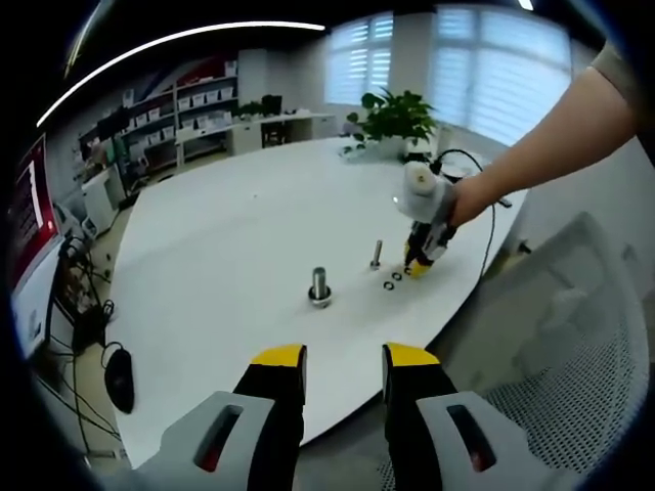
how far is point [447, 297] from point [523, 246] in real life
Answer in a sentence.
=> I'd say 217.0 cm.
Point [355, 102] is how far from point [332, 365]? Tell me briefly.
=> Somewhere around 392.4 cm.
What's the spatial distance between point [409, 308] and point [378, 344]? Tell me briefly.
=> About 8.6 cm.
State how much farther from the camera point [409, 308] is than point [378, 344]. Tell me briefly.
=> 4.9 cm, approximately.
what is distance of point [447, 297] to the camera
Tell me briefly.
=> Approximately 35.1 cm.
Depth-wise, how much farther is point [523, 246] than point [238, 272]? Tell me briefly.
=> Around 130.7 cm, I think.
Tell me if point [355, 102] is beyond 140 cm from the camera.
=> Yes.
